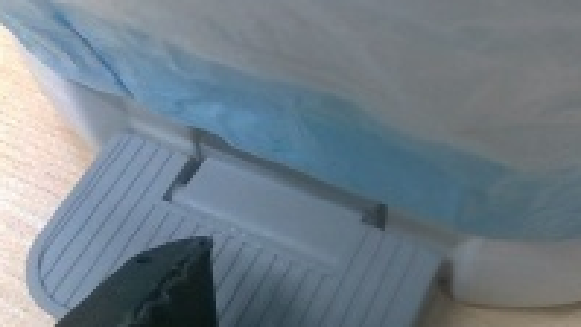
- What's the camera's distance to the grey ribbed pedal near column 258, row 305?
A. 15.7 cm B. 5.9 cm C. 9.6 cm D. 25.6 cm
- C
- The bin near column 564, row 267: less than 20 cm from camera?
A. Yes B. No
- A
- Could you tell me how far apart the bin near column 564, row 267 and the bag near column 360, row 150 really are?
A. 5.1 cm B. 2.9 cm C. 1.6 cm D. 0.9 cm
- A
